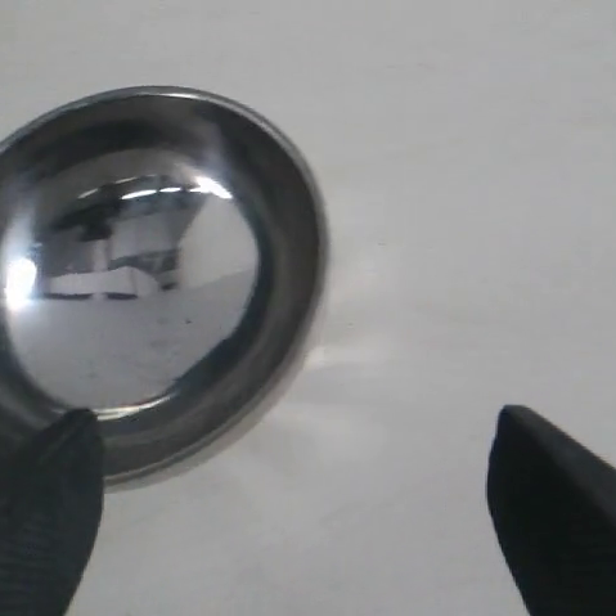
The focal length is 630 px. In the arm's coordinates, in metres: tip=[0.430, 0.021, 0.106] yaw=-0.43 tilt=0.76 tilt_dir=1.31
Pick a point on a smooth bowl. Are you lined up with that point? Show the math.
Smooth bowl: pixel (121, 266)
Spot straight below the gripper: (341, 495)
Offset right in the image ≈ -0.074 m
Offset up in the image ≈ 0.074 m
Image right, in the arm's axes = (cos(yaw), sin(yaw)) = (cos(-0.43), sin(-0.43)) = (0.909, -0.417)
Image up, in the arm's axes = (-sin(yaw), cos(yaw)) = (0.417, 0.909)
Move = offset right · image right + offset up · image up = -0.074 · (0.909, -0.417) + 0.074 · (0.417, 0.909) = (-0.036, 0.098) m
New position = tip + move = (0.430, 0.021) + (-0.036, 0.098) = (0.394, 0.119) m
Length of the move = √((-0.036)² + 0.098²) = 0.104 m
Lined up (within 0.02 m)? 0.104 ≥ 0.02, so no
